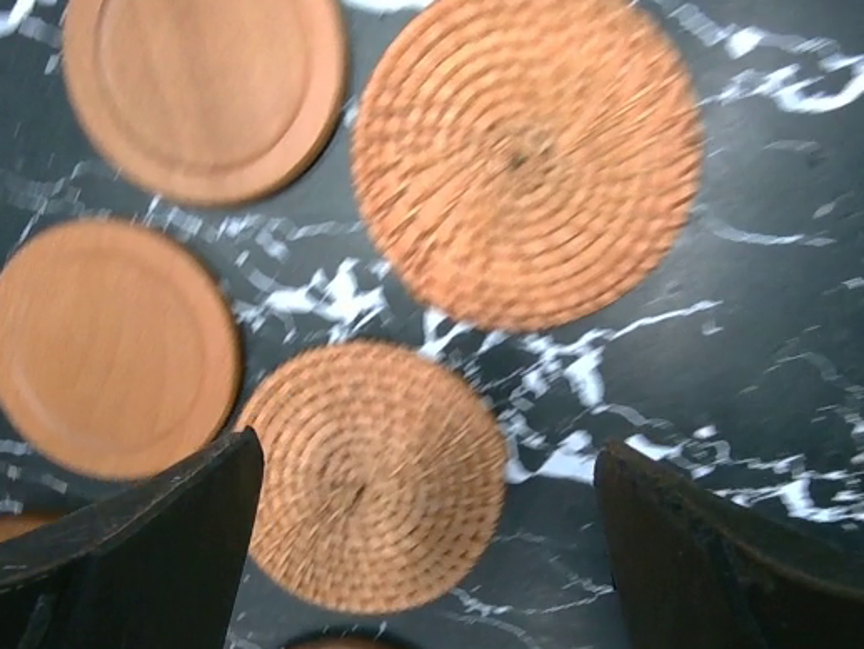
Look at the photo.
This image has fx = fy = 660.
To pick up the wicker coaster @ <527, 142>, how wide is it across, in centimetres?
~10.7 cm
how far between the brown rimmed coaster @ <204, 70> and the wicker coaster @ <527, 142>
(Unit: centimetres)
~10.3 cm
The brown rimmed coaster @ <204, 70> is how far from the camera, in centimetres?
~20.2 cm
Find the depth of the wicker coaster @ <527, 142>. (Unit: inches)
~7.9 in
